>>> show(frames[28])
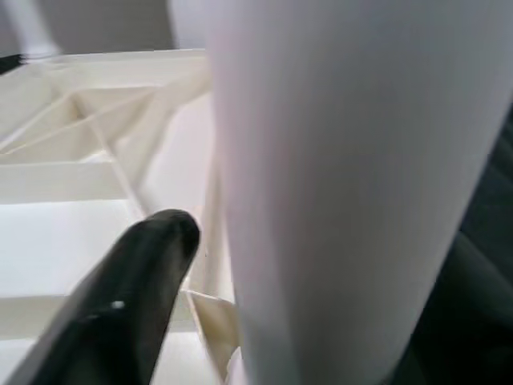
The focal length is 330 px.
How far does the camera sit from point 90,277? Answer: 6.2 cm.
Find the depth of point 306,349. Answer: 6.0 cm.
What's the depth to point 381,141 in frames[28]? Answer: 4.5 cm.
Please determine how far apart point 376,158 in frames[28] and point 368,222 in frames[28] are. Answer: 1.1 cm.
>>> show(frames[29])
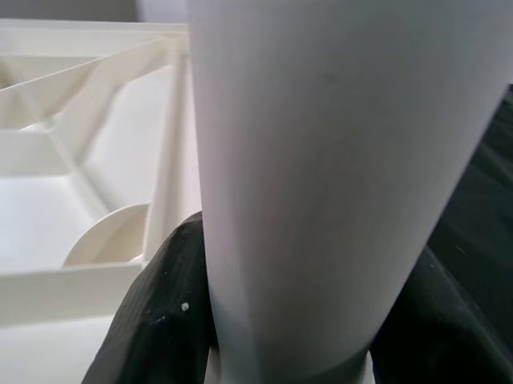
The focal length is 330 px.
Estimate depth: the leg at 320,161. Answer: 4.8 cm.
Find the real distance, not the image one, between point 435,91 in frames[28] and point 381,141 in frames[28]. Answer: 0.9 cm.
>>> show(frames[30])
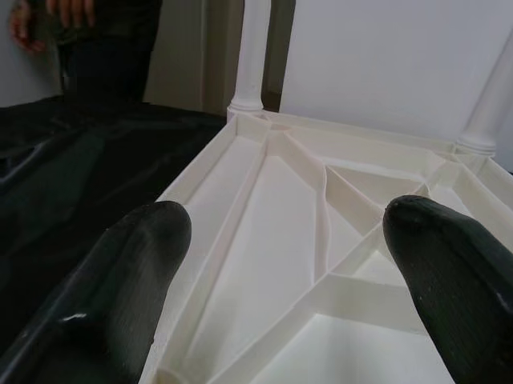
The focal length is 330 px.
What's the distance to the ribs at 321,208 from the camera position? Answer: 26.6 cm.
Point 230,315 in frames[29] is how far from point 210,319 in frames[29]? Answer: 0.6 cm.
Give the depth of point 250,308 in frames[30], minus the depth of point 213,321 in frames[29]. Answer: 10.6 cm.
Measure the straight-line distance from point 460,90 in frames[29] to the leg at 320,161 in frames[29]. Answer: 2.2 cm.
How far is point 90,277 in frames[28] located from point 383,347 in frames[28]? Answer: 5.7 cm.
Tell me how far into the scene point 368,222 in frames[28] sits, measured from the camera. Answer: 5.2 cm.
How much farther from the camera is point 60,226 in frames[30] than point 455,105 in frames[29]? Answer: 18.2 cm.
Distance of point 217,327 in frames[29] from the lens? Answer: 6.2 cm.
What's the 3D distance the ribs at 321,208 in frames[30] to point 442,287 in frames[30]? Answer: 19.3 cm.
